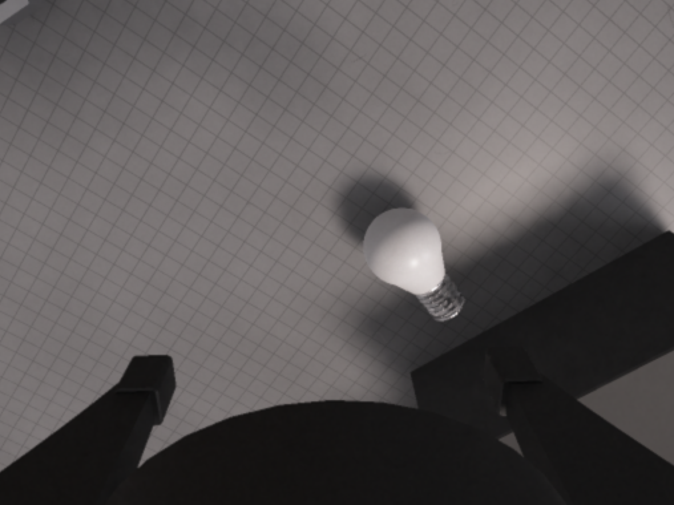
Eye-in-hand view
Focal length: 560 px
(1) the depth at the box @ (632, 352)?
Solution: Roughly 20.9 cm.
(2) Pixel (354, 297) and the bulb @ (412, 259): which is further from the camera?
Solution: Pixel (354, 297), it's more distant.
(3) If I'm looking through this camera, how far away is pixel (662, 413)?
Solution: That's 21.2 cm.
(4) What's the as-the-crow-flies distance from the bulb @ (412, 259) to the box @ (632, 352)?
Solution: Close to 8.8 cm.
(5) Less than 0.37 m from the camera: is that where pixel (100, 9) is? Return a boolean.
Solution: True
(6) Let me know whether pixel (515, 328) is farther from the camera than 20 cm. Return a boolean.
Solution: True
